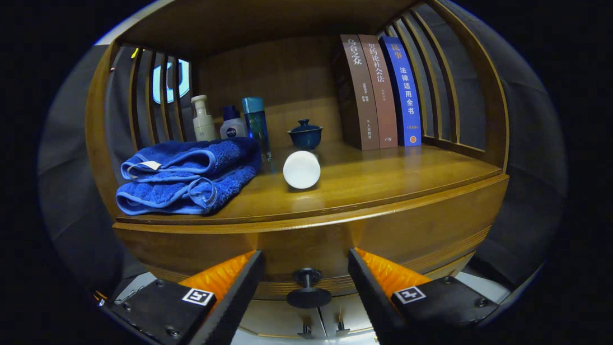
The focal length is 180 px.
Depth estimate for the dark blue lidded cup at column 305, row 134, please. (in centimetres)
Around 34.1 cm
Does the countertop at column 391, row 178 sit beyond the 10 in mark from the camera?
No
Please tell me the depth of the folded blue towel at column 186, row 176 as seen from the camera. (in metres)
Around 0.155 m
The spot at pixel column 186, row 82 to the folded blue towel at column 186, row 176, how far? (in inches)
Around 15.9 in
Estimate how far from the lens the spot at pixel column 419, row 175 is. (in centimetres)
Around 17.0 cm
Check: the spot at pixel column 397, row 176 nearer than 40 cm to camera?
Yes
